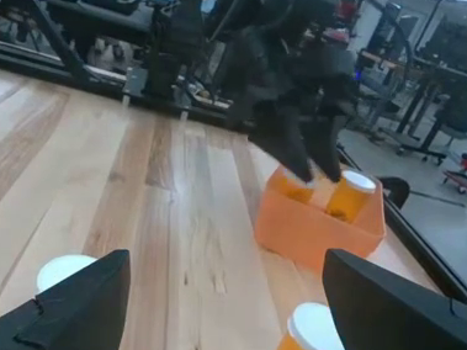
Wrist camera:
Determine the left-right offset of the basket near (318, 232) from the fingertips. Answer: 12 cm right
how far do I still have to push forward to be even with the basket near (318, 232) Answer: 28 cm
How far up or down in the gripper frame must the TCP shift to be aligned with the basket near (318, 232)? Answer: 12 cm down
